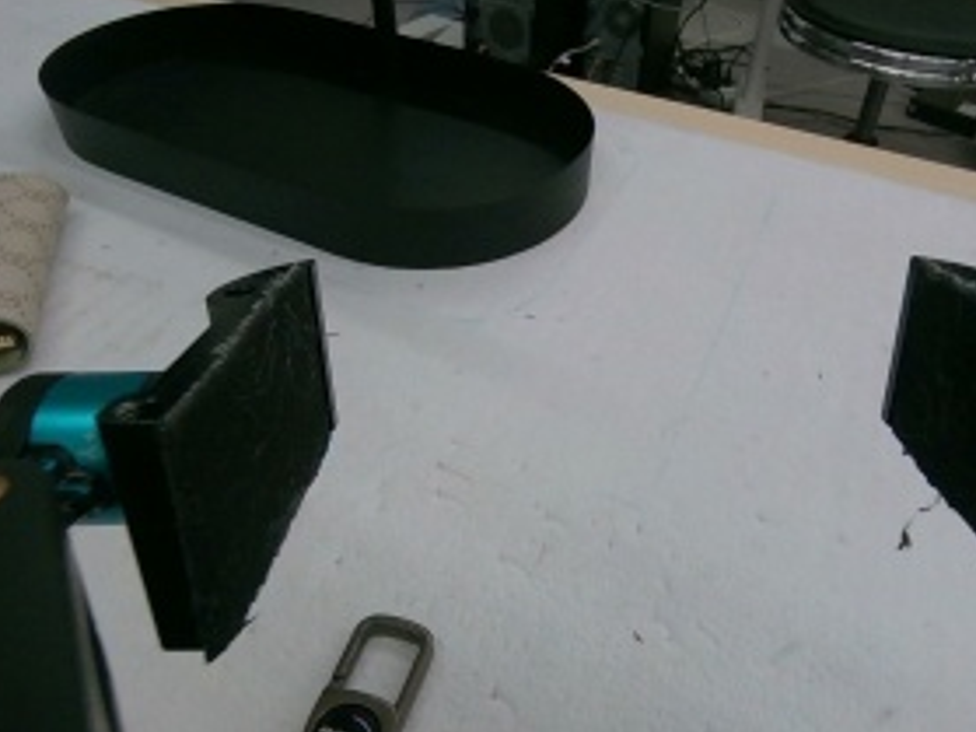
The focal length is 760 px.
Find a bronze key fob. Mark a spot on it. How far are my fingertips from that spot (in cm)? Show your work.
Where the fingertips would meet: at (608, 390), depth ≈ 11.2 cm
Bronze key fob: at (355, 723), depth ≈ 17.9 cm
Forward = object depth - fingertip depth = 17.9 - 11.2 = 6.7 cm
Right of the fingertips ≈ -5.4 cm
Down from the fingertips ≈ 8.3 cm
Straight-line distance = sqrt(forward^2 + right^2 + down^2) = sqrt(6.7^2 + (-5.4)^2 + 8.3^2) = 12.0 cm
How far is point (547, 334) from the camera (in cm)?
29.0
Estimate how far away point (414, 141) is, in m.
0.396
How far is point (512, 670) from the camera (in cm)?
19.3
